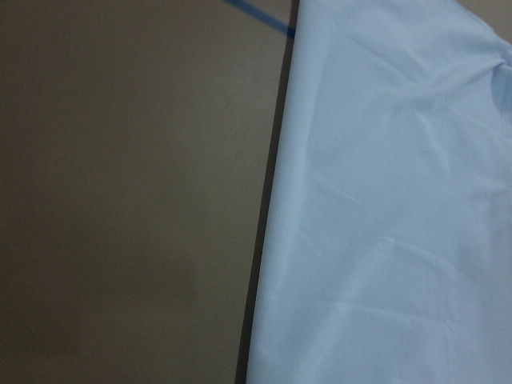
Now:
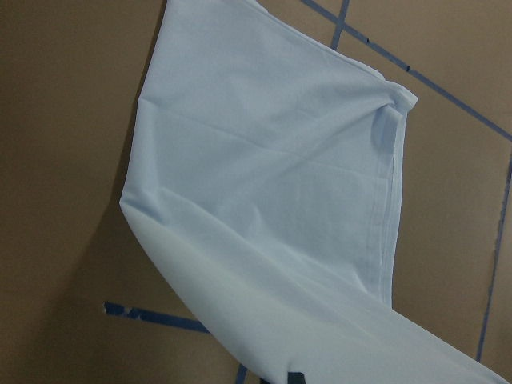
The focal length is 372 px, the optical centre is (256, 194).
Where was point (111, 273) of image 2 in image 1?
out of view
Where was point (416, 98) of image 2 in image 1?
out of view
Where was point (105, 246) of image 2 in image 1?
out of view
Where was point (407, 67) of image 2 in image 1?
out of view
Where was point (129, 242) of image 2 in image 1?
out of view
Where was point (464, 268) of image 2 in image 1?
out of view
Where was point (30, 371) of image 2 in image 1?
out of view
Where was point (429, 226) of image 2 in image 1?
out of view
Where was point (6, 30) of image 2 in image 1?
out of view
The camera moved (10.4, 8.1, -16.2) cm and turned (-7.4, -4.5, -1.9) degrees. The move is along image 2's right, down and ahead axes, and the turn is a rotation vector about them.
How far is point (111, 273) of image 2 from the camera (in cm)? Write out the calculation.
In image 1: out of view, so can't triangulate
Depth ≈ 35.4 cm
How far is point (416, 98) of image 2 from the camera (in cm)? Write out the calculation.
In image 1: out of view, so can't triangulate
Depth ≈ 53.7 cm
